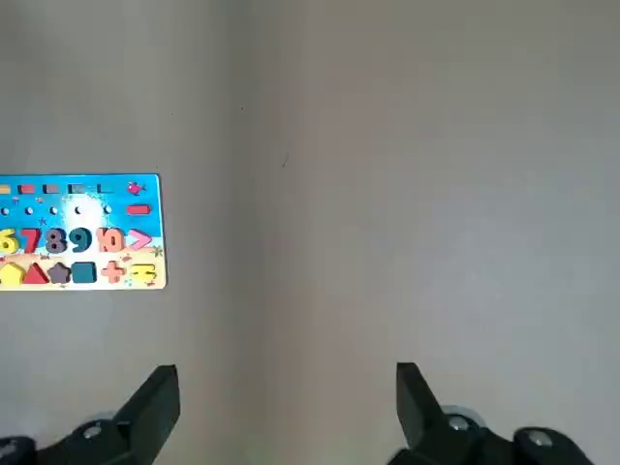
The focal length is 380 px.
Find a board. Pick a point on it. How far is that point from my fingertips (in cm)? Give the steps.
Where the fingertips would meet: at (290, 365), depth: about 15.6 cm
Board: at (82, 233), depth: about 57.4 cm
Forward = object depth - fingertip depth = 57.4 - 15.6 = 41.8 cm
Right of the fingertips: about -34.3 cm
Down from the fingertips: about -5.5 cm
Straight-line distance = sqrt(forward^2 + right^2 + down^2) = sqrt(41.8^2 + (-34.3)^2 + (-5.5)^2) = 54.4 cm
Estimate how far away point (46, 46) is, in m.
0.54
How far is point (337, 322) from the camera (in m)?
0.60
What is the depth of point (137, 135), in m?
0.56
